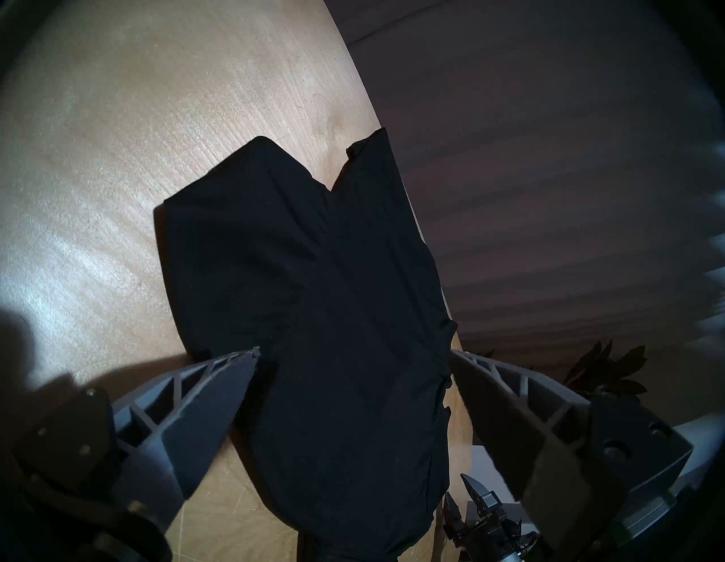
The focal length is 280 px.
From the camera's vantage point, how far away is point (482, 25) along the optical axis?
672mm

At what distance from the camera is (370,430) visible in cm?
27.0

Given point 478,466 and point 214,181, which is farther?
point 478,466

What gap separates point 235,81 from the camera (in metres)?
0.190

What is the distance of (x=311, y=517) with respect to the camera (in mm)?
171

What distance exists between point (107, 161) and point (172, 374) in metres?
0.114

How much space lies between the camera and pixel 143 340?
118 mm

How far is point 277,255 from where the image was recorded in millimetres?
195

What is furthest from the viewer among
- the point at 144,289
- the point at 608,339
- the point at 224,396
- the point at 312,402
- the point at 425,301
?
the point at 608,339

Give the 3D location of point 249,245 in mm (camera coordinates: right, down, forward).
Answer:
(-70, -22, 175)

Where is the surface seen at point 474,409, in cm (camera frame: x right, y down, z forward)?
(4.0, 4.4, 8.9)

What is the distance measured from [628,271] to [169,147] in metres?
1.571

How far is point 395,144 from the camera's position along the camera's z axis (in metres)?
1.001

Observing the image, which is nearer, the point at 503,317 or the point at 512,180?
the point at 512,180

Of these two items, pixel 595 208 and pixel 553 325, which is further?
pixel 553 325

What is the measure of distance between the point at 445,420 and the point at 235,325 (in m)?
0.512

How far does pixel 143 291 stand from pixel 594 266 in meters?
1.471

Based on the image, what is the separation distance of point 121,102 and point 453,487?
79.3 cm

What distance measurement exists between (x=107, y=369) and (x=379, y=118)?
106.5cm

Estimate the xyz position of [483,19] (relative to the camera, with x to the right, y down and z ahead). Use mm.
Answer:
(375, -773, 661)

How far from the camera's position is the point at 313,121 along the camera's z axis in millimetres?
278

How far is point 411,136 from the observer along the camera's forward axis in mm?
967

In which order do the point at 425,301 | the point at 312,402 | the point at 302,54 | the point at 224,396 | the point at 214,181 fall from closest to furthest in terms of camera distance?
the point at 224,396 → the point at 214,181 → the point at 312,402 → the point at 302,54 → the point at 425,301
